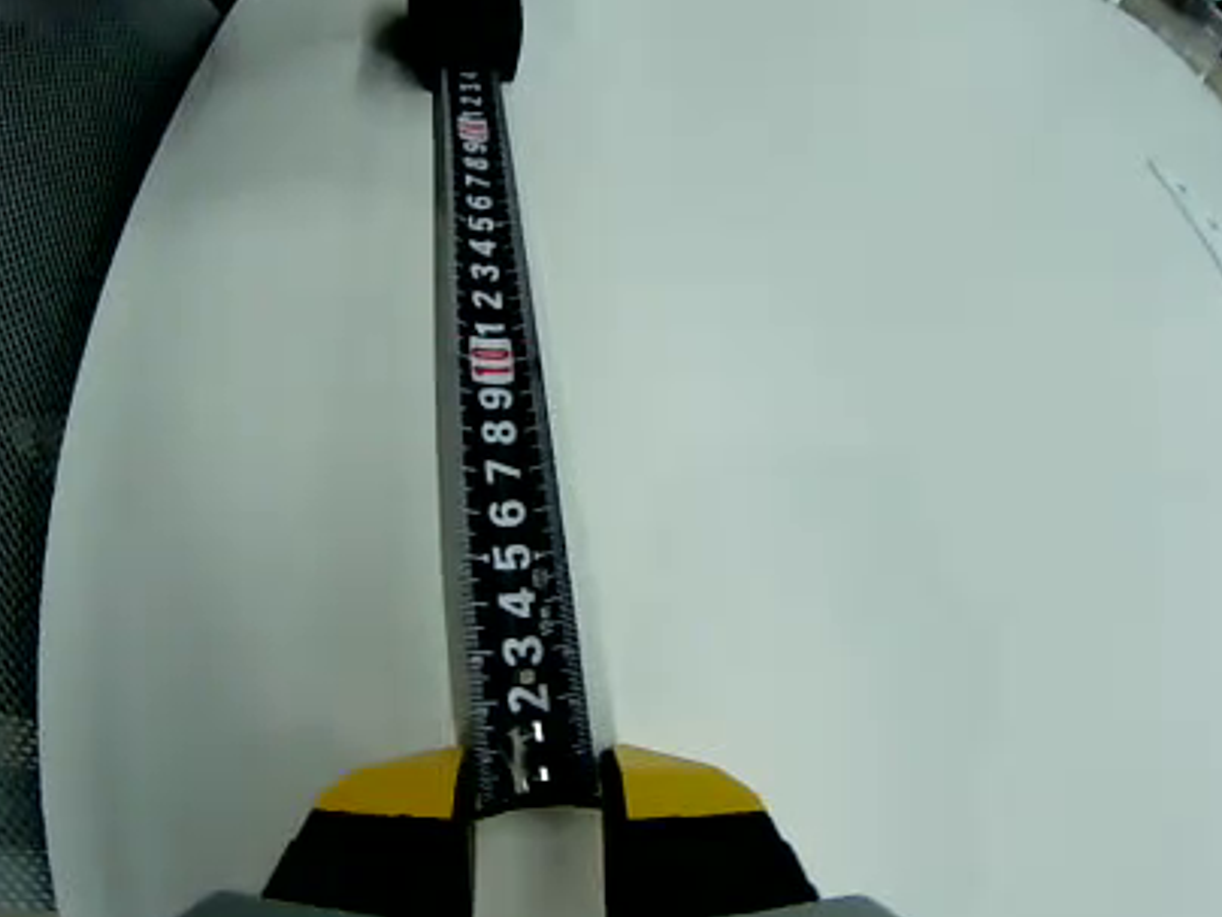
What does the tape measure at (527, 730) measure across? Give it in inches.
1.0 inches.
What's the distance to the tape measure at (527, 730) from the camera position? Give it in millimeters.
118 millimeters.
